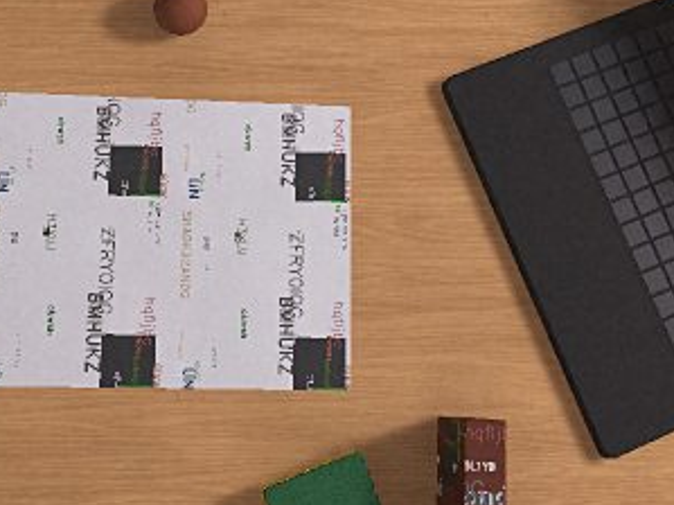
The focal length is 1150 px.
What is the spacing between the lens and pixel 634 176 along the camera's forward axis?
0.883m

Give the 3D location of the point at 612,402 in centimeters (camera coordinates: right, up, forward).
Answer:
(20.0, -10.8, 86.1)

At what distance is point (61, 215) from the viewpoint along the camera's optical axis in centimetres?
82.4

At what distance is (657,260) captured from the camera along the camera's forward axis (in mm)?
878

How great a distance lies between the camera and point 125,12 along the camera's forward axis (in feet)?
2.782

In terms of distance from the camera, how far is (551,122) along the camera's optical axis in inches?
34.60

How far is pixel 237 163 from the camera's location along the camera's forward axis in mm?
849

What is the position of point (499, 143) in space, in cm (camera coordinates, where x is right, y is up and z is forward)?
(12.2, 8.2, 87.0)

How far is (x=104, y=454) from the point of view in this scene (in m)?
0.811

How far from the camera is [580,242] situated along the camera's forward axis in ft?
2.859

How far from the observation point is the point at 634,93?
89.3 centimetres
